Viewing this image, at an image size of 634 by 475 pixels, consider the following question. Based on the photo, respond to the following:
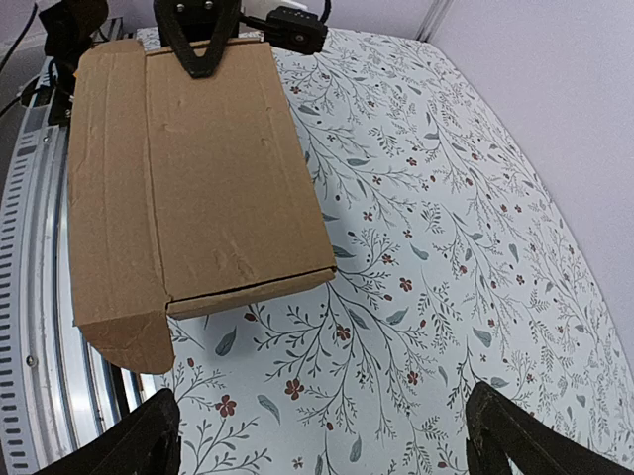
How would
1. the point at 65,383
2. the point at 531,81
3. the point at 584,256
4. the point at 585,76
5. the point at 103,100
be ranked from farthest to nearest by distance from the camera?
the point at 531,81
the point at 584,256
the point at 585,76
the point at 65,383
the point at 103,100

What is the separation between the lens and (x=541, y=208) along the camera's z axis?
0.53m

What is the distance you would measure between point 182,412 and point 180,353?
0.05 meters

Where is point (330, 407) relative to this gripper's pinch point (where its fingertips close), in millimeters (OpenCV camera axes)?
(10, 105, 189)

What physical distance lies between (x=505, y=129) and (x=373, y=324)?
0.56m

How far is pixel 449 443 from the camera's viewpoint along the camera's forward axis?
11.32 inches

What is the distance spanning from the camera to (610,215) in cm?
45.0

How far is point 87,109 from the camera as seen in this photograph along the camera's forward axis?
0.537ft

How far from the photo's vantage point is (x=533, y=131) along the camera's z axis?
1.888 feet

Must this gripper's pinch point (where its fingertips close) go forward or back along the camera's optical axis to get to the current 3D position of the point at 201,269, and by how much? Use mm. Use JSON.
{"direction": "forward", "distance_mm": 71}

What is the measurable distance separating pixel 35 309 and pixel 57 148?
20.5cm

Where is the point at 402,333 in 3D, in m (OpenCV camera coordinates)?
(0.088, 0.103, 0.337)

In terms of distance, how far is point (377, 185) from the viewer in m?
0.43

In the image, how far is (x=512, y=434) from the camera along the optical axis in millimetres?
65

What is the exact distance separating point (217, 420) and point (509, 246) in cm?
44.6

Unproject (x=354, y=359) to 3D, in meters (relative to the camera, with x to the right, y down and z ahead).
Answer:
(0.035, 0.120, 0.311)

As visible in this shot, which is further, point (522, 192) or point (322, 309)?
point (522, 192)

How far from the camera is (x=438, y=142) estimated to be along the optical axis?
519mm

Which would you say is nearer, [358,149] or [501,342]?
[501,342]

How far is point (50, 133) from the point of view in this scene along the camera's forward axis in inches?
12.98

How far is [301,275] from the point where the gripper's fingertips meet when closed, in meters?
0.09

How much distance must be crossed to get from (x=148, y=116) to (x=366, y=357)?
0.28m

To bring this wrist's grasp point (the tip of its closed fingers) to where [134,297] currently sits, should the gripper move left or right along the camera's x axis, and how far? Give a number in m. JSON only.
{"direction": "left", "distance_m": 0.091}

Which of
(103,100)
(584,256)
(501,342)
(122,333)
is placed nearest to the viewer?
(122,333)

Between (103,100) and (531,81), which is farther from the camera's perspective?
(531,81)

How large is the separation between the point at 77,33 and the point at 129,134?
0.29 m

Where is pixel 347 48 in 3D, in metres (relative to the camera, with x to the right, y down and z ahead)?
(0.057, -0.370, 0.600)
